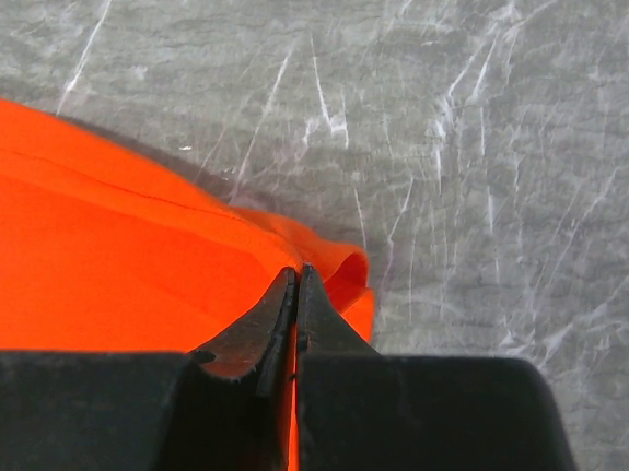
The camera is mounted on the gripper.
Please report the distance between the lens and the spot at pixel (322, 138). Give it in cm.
around 24.5 cm
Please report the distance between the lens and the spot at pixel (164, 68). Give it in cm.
around 24.8 cm
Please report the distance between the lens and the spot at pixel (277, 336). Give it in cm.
around 8.9 cm
